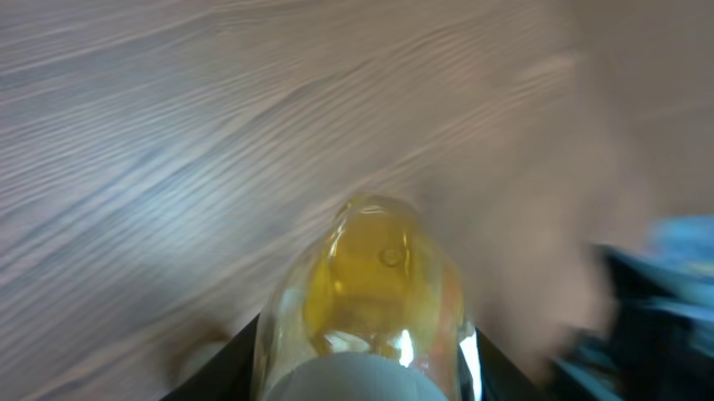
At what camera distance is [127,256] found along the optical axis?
0.930 feet

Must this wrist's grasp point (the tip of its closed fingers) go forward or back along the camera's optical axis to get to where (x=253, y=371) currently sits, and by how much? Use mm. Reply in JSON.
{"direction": "back", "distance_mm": 23}

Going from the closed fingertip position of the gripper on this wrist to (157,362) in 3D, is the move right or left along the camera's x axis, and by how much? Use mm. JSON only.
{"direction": "left", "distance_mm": 156}

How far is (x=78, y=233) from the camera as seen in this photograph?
271 mm

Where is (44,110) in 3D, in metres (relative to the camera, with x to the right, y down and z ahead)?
(-0.240, -0.069, 0.274)

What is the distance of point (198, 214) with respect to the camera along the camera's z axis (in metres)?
0.312

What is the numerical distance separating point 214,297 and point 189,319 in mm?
25

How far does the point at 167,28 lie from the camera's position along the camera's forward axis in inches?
12.87

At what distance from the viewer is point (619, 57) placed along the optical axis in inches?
26.80

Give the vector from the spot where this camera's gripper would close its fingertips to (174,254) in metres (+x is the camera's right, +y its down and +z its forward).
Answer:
(-0.151, 0.010, 0.204)

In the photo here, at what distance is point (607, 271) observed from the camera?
286mm

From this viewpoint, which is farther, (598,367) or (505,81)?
(505,81)

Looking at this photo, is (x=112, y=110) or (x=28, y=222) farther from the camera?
(x=112, y=110)

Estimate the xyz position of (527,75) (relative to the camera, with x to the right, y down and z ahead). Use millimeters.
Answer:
(267, -200, 570)

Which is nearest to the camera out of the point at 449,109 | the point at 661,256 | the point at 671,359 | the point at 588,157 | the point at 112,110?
the point at 671,359

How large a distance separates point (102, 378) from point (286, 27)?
1.167 ft

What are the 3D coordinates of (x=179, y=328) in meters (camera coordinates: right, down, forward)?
(-0.145, 0.103, 0.292)

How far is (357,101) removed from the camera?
1.344ft

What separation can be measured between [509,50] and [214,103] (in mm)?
453

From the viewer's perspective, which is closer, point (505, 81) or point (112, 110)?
point (112, 110)

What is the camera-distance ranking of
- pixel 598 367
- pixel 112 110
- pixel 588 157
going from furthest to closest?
pixel 588 157, pixel 112 110, pixel 598 367

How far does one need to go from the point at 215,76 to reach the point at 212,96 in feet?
0.068

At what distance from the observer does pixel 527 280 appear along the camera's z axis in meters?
0.490

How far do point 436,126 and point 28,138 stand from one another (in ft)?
1.305

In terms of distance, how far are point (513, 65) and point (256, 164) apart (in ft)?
1.428

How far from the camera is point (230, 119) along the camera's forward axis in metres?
0.340

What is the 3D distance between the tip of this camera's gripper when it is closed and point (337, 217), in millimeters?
280
